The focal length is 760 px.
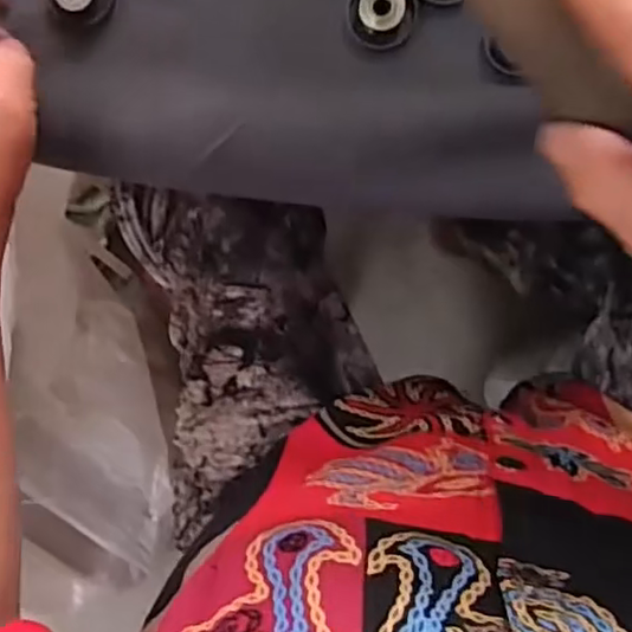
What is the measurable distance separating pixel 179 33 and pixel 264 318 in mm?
170

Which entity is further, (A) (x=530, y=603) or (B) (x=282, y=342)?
(B) (x=282, y=342)

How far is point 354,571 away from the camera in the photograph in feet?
0.939

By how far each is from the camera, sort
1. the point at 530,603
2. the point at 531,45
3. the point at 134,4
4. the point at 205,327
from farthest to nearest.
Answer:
1. the point at 205,327
2. the point at 134,4
3. the point at 530,603
4. the point at 531,45

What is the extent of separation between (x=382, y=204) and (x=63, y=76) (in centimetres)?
17.3

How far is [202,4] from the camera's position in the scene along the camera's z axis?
0.380m

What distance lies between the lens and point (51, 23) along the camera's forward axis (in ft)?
1.273

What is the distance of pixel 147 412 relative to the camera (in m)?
0.733

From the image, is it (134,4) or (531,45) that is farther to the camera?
(134,4)

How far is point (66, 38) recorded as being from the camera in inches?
15.22

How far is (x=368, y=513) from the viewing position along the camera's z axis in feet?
1.100

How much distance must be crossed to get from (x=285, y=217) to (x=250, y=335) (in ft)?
0.249

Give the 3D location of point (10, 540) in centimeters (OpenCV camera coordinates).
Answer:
(-15.7, 11.5, 37.3)

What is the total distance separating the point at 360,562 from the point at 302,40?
9.77 inches

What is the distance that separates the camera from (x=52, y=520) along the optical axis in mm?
758

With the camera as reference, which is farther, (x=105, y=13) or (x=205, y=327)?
(x=205, y=327)

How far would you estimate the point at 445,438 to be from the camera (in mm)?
417

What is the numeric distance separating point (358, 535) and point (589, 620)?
0.089 m

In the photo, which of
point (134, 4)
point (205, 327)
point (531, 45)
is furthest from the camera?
point (205, 327)

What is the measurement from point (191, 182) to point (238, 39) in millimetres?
72

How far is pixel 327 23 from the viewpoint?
0.384m

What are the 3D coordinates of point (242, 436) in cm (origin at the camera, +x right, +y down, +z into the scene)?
(-4.8, 7.7, 47.7)

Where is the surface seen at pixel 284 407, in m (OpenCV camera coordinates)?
(-0.021, 0.059, 0.480)
